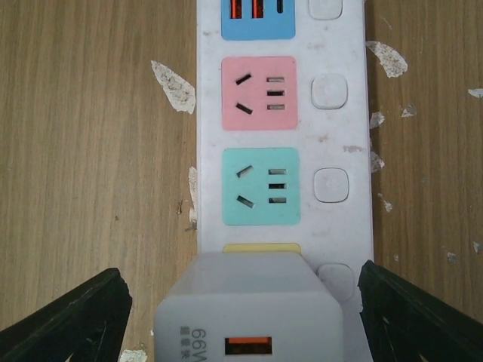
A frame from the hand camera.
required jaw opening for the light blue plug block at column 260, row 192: 3 centimetres
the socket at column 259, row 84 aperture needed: 3 centimetres
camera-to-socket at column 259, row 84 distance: 13 centimetres
